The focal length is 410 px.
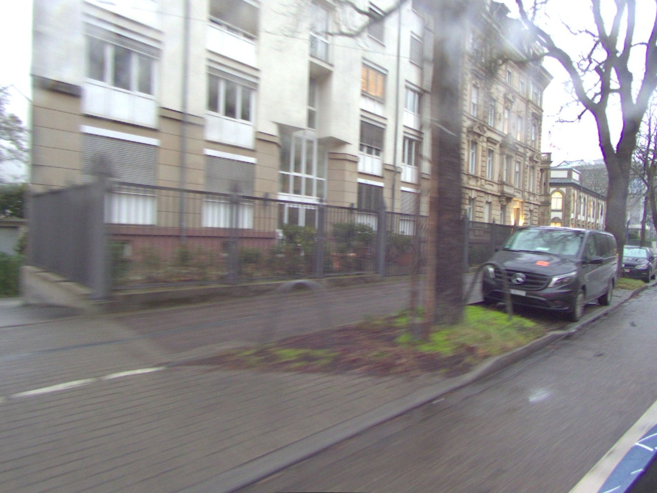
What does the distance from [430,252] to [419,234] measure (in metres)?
0.32

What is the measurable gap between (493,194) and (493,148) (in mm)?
3409

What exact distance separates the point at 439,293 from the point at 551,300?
132 inches

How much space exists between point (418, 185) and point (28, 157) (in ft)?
33.6

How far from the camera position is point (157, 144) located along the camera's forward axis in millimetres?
12781

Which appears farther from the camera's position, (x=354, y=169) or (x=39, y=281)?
(x=354, y=169)

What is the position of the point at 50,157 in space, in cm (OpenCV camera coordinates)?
(-740, -226, 1069)

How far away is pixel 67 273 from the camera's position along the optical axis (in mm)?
7698

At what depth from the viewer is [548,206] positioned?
4823 centimetres

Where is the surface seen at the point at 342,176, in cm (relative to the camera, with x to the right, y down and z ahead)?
(65, -316, 1915)

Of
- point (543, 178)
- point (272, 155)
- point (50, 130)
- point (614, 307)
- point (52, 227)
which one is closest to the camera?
point (52, 227)

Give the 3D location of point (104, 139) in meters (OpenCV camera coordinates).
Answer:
(-6.51, -2.99, 11.67)

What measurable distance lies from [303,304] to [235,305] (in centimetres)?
124

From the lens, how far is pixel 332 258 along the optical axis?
1094cm

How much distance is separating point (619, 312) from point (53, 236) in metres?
12.6

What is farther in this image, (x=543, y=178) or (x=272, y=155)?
(x=543, y=178)

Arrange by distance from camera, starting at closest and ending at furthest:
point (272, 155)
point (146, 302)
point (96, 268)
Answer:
point (96, 268), point (146, 302), point (272, 155)

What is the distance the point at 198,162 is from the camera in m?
13.7

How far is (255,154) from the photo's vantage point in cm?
1541

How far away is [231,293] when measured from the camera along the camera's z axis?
7.97m

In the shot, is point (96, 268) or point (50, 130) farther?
point (50, 130)

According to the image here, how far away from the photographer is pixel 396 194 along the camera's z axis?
22176mm

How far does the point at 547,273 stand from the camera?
26.2 ft
